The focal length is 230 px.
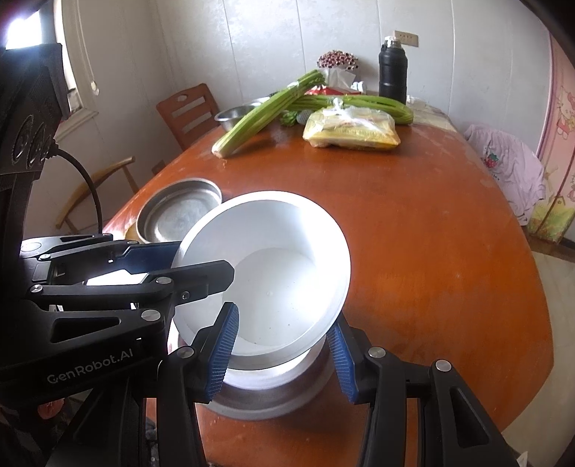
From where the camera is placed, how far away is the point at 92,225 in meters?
0.811

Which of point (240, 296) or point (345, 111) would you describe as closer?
point (240, 296)

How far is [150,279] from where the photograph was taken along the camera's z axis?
0.088m

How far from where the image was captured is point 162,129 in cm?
118.4

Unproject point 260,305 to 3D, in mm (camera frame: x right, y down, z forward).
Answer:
(-18, 49, 150)

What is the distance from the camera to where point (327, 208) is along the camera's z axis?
33.8cm

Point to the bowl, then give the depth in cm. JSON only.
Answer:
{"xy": [280, 262], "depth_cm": 16.4}

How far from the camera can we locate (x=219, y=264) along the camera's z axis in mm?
121

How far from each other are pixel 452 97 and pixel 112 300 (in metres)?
1.413

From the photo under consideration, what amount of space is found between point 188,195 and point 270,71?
108.1cm

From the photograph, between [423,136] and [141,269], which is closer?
[141,269]

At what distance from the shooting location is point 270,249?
170 millimetres

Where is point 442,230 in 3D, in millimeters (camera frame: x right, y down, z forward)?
(227, -8, 281)

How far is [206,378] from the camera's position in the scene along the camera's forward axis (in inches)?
2.47

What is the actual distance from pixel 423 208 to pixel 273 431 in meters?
0.359

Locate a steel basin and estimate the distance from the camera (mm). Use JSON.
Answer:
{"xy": [272, 407], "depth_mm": 125}

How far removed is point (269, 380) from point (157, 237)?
257 millimetres

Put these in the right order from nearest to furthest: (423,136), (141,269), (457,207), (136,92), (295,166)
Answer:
(141,269) → (457,207) → (295,166) → (423,136) → (136,92)

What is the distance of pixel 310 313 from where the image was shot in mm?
138
